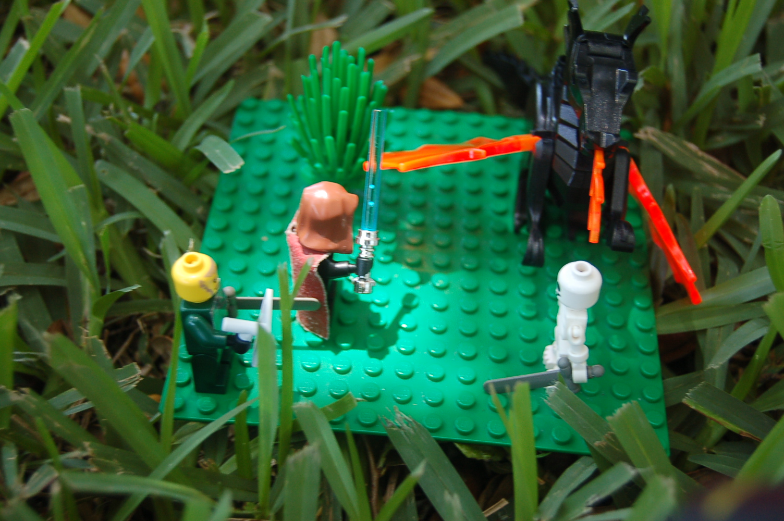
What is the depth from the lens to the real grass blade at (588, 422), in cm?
30.1
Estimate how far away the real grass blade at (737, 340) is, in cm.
34.0
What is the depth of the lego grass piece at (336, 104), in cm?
35.6
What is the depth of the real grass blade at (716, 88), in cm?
38.3
